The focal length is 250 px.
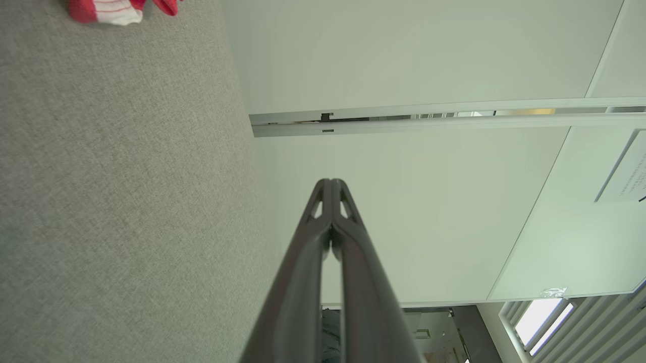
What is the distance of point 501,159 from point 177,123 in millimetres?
889

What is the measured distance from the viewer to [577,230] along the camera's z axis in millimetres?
910

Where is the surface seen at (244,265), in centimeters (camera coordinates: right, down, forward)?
(-11.2, 13.3, 35.1)

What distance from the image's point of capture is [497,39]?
23.20 inches

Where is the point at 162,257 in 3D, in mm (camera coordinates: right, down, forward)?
(-131, 70, 199)

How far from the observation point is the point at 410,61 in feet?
2.080

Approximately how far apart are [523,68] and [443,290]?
38.15 inches

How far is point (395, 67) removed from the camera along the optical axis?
0.644m

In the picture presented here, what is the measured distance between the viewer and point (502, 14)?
0.561 meters

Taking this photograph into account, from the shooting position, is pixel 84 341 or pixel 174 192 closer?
pixel 84 341

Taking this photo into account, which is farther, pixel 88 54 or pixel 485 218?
pixel 485 218

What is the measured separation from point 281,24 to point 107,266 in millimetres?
627

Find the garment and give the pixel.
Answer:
(108,9)

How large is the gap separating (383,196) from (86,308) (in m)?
0.818

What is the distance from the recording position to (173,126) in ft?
0.712

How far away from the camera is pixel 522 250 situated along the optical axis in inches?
38.36

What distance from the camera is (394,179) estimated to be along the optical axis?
0.834 meters

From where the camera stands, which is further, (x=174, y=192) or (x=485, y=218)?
(x=485, y=218)
